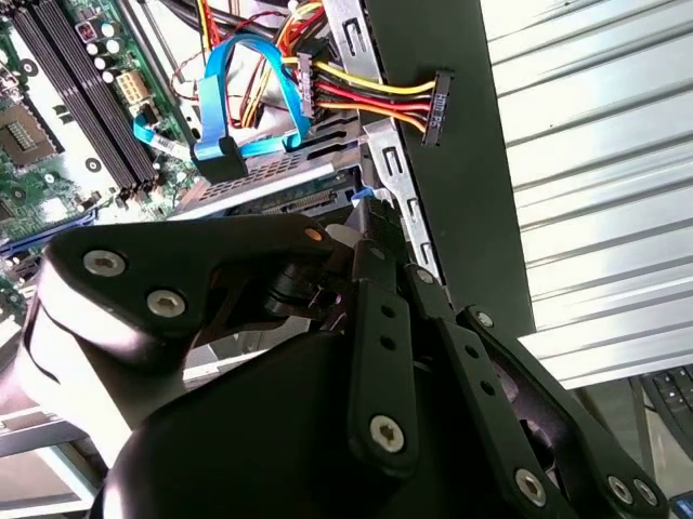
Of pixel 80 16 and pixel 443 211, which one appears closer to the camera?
pixel 443 211

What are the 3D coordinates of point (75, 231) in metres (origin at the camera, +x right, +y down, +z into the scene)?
(-0.047, -0.004, 0.074)

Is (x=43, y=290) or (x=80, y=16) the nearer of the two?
(x=43, y=290)

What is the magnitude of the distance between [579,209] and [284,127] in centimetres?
25.5

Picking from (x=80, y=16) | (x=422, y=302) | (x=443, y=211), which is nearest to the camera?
(x=422, y=302)

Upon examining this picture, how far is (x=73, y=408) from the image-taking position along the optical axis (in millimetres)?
73

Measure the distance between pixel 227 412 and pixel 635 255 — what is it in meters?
0.425

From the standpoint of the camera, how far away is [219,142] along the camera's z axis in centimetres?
12.9

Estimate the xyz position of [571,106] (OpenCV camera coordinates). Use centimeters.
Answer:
(17.0, -11.4, 31.9)

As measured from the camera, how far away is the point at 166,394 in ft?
0.235

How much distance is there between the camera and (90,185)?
1.121 ft

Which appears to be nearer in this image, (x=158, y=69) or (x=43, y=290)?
(x=43, y=290)

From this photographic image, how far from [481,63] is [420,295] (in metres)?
0.086

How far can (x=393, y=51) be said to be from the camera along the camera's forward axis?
0.475ft

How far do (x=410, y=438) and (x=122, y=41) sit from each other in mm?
322

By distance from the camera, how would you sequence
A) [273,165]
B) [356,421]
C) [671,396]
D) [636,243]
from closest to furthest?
[356,421], [273,165], [636,243], [671,396]

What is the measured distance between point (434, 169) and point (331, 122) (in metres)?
0.127

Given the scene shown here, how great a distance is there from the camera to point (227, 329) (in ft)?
0.336

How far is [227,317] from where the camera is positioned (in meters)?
0.101

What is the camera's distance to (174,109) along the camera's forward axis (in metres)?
0.314

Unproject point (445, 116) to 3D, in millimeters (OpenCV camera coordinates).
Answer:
(36, -51, 155)

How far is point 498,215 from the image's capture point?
0.175 meters

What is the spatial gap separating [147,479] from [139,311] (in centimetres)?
2.6
